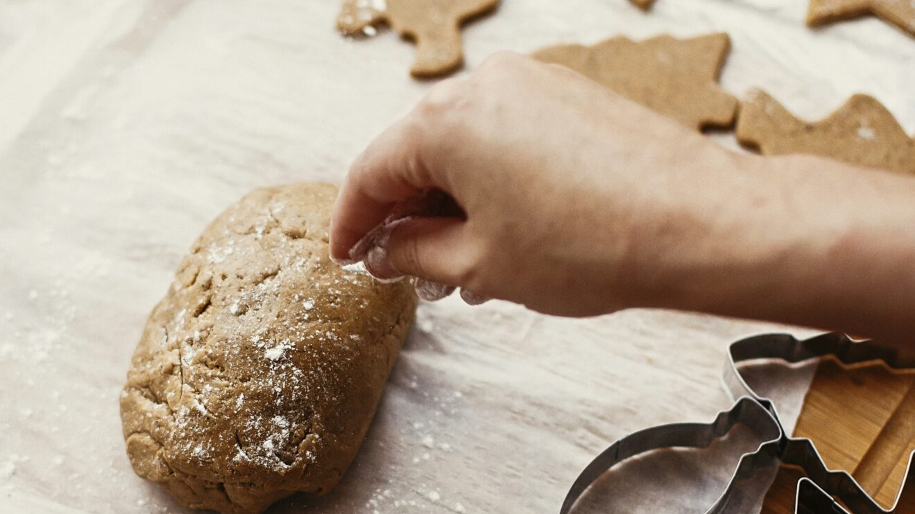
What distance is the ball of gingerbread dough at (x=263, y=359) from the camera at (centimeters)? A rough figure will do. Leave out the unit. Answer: 47
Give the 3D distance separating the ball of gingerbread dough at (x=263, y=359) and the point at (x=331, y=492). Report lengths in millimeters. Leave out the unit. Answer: 62
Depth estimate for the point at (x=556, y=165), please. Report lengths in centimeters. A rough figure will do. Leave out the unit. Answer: 37
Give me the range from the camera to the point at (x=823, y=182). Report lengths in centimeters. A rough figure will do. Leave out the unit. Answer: 37
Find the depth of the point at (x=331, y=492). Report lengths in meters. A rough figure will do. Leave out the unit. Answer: 0.50
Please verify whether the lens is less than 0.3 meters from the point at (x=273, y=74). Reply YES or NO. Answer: NO
